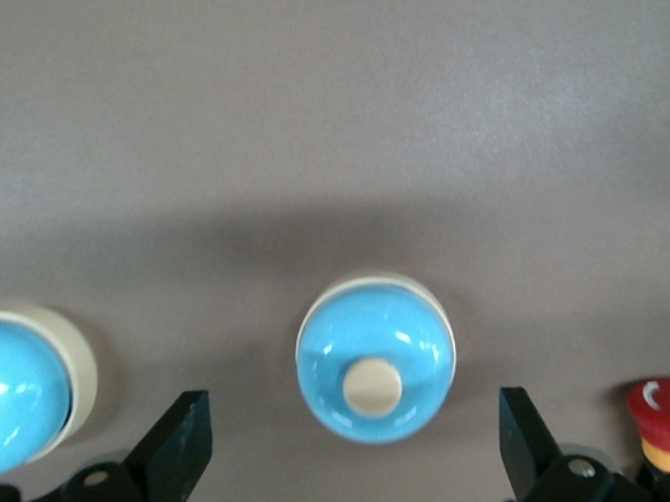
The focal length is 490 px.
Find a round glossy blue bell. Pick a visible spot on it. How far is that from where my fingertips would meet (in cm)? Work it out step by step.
Where the fingertips would meet: at (354, 398), depth ≈ 16.4 cm
Round glossy blue bell: at (376, 360), depth ≈ 16.7 cm
Ahead = object depth - fingertip depth = 16.7 - 16.4 = 0.3 cm
Right of the fingertips ≈ 0.7 cm
Down from the fingertips ≈ -1.2 cm
Total distance = √(ahead² + right² + down²) = √(0.3² + 0.7² + (-1.2)²) = 1.4 cm
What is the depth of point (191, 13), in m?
0.193
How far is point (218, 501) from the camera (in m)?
0.212
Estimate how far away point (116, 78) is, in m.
0.196
